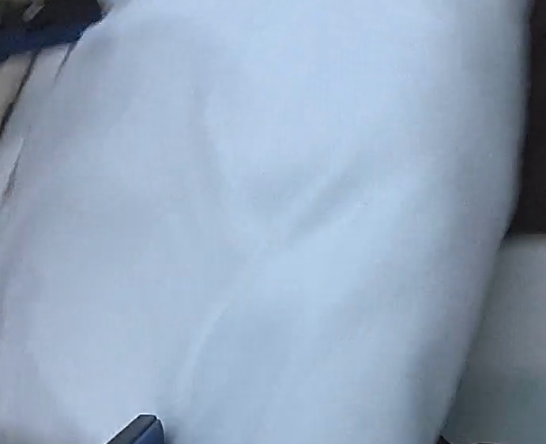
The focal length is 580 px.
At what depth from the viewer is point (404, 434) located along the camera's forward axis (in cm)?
11.4

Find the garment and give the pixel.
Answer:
(264, 140)

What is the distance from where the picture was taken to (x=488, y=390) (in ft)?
0.473

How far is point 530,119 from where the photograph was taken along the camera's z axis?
0.172 meters

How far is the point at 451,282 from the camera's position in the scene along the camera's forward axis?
0.125 metres

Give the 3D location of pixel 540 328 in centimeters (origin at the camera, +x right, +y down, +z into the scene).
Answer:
(7.1, 2.7, 14.3)

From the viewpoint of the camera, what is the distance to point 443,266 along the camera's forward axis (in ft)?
0.412

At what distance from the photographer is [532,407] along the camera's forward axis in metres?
0.135

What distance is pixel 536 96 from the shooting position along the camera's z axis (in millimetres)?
173

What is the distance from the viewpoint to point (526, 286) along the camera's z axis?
15.0 cm

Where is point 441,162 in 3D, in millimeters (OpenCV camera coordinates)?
(39, -14, 132)
